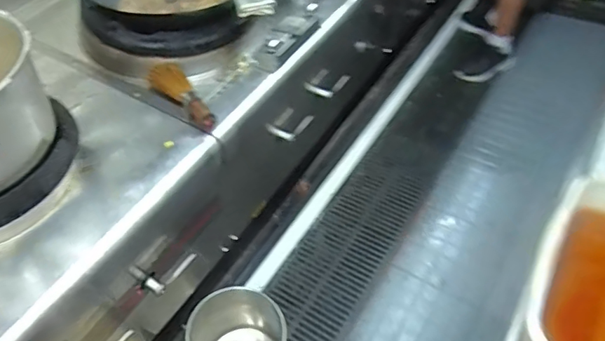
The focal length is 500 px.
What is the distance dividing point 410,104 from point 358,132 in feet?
0.894

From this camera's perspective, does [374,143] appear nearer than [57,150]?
No

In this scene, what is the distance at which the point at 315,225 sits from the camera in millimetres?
1865

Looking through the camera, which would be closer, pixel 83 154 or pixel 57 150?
pixel 57 150

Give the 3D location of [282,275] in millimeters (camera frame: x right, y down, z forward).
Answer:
(-73, 350, 1699)

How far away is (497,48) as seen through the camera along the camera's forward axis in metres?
2.575

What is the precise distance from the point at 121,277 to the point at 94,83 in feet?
1.498

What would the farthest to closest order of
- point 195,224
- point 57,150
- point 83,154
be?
point 195,224 → point 83,154 → point 57,150

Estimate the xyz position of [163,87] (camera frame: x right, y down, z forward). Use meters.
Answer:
(-0.316, -0.189, 1.090)

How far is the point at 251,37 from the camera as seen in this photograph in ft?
4.022

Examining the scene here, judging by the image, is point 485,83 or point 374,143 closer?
point 374,143

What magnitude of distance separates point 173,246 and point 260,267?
705 mm

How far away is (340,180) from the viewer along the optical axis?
197.9 centimetres

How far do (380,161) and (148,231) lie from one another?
4.147ft

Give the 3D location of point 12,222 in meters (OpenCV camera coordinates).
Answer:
(-0.494, 0.090, 0.794)

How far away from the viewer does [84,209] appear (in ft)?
2.863

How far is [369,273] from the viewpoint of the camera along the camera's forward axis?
1793mm

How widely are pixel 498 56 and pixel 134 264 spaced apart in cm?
215.0

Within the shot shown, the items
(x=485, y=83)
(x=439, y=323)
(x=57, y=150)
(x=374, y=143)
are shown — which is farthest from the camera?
(x=485, y=83)

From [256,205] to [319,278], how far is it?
460 mm

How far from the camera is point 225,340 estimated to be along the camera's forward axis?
1540mm

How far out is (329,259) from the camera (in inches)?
70.75

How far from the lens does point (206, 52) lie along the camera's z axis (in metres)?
1.201
